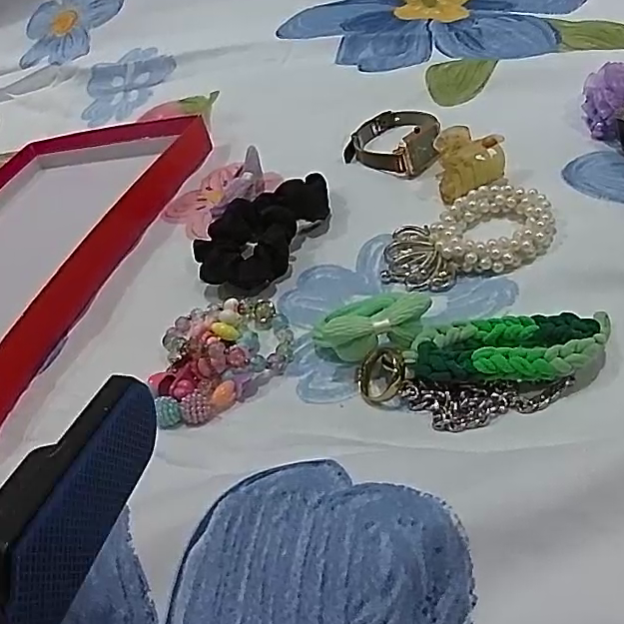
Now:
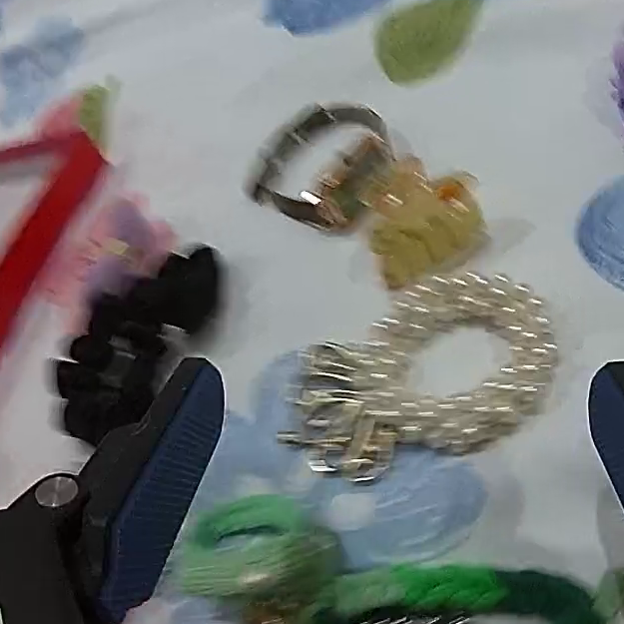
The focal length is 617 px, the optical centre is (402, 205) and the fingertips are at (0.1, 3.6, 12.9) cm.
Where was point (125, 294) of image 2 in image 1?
[255, 199]
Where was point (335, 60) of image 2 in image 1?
[397, 88]
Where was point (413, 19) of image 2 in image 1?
[449, 68]
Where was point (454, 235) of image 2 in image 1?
[489, 169]
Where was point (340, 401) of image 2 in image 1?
[421, 253]
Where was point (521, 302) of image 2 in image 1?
[533, 197]
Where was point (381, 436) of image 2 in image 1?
[450, 266]
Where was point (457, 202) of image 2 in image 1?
[492, 150]
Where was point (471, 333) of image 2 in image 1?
[501, 217]
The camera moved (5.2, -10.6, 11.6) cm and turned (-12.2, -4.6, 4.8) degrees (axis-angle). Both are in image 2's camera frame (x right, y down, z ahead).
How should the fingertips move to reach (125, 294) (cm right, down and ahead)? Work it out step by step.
In image 1: (255, 199)
Lens distortion: large, but it mostly cancels out here
With the camera's turn undone = (255, 199) rotated by (12.2, 4.6, -4.8) degrees = (298, 77)
Shift in y = 77 - 294 = -217 px
Pixels from centre = 77 - 205 = -128 px
Depth = (focal length · move down - pixels from centre · move ahead) / shift = (617 · (-10.6) - (-128) · 11.6) / (-217) = (-6540.2 - (-1484.8)) / (-217) = -5055.4 / (-217) = 23.3 cm
Right of the camera ≈ -11.4 cm
Down from the camera ≈ 3.6 cm
Offset = (right, down, depth) - fingertips = (-11.4, 3.6, 23.3) - (0.1, 3.6, 12.9) = (-11.5, 0.0, 10.4) cm
Would closing now pinch that exact spot? no
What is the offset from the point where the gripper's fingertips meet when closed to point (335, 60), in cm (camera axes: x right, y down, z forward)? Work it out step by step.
In image 1: (397, 88)
Lens distortion: small
With the camera's turn undone = (397, 88) rotated by (12.2, 4.6, -4.8) degrees = (432, -58)
Shift in y = -58 - 60 = -118 px
Pixels from centre = -58 - 205 = -263 px
Depth = (focal length · move down - pixels from centre · move ahead) / shift = (617 · (-10.6) - (-263) · 11.6) / (-118) = (-6540.2 - (-3050.8)) / (-118) = -3489.4 / (-118) = 29.6 cm
Right of the camera ≈ -3.3 cm
Down from the camera ≈ -7.1 cm
Offset = (right, down, depth) - fingertips = (-3.3, -7.1, 29.6) - (0.1, 3.6, 12.9) = (-3.4, -10.7, 16.7) cm
Would closing now pinch that exact spot? no
